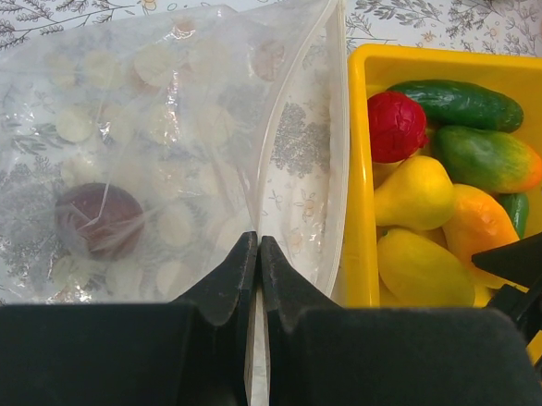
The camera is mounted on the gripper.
1. Between the tablecloth @ <67, 2> and the cucumber @ <459, 104>, what's the distance in centimeters? Use a full sentence.
Measured point to point, the tablecloth @ <67, 2> and the cucumber @ <459, 104> are 36.9 centimeters apart.
2. how far between the red ball @ <396, 125> and the bag @ <159, 104>
Give it in centimeters. Use a full sentence.
The red ball @ <396, 125> and the bag @ <159, 104> sit about 20.6 centimeters from each other.
3. Distance of the bag @ <159, 104> from the lens in centimeters? Use a full sentence.
From the viewpoint of this photo, the bag @ <159, 104> is 31.5 centimeters away.
4. Could you figure out which of the tablecloth @ <67, 2> and the cucumber @ <459, 104> is farther away? Use a full sentence.
Ranking the tablecloth @ <67, 2> and the cucumber @ <459, 104> by depth, the farther comes out as the cucumber.
5. Depth estimate for the red ball @ <396, 125>, please. Give it in centimeters. Use a full sentence.
The distance from the camera to the red ball @ <396, 125> is 31.0 centimeters.
6. Nearer to camera: the point at <233, 8>, or the point at <23, 252>? Use a full sentence.
Of the point at <233, 8> and the point at <23, 252>, the lower depth value goes to the point at <23, 252>.
